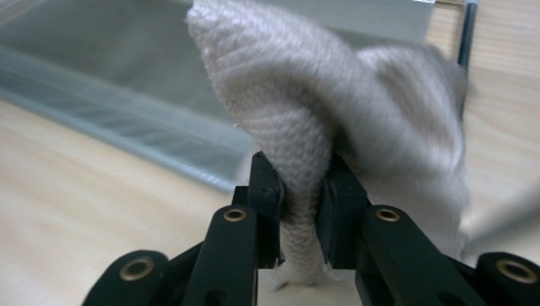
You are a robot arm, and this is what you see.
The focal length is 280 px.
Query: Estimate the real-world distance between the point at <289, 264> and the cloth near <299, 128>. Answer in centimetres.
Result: approx 6.2 cm
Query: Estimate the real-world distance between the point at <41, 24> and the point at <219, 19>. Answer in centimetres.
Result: approx 37.5 cm
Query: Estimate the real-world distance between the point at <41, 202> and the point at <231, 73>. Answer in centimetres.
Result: approx 18.8 cm
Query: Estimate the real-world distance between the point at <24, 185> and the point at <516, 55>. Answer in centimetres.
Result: approx 37.9 cm
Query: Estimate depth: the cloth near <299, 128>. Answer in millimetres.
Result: Roughly 73 mm from the viewpoint.
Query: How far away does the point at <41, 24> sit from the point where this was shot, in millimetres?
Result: About 319 mm from the camera.
